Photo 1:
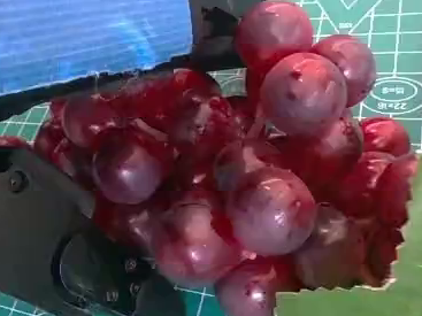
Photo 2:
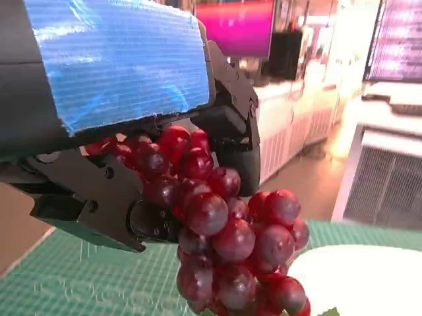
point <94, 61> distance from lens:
5.5 cm
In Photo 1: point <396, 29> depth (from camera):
17.3 cm
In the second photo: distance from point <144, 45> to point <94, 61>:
1.4 cm
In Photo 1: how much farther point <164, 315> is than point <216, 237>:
2.9 cm
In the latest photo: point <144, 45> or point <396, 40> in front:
Point <144, 45>
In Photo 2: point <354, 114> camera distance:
108.0 cm
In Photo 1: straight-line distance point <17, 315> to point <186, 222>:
10.2 cm
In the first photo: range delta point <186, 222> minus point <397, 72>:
-6.6 cm
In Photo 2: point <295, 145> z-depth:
255.7 cm
